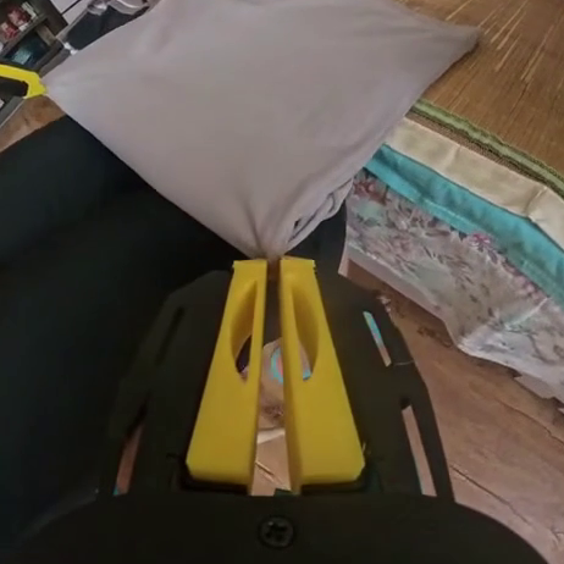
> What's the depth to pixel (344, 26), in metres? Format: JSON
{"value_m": 0.541}
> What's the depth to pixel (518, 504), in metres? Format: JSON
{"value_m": 0.965}
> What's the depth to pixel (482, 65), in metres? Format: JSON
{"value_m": 0.481}
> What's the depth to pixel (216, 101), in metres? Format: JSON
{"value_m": 0.532}
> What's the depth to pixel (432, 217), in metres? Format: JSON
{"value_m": 0.540}
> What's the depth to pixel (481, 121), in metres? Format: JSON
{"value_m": 0.441}
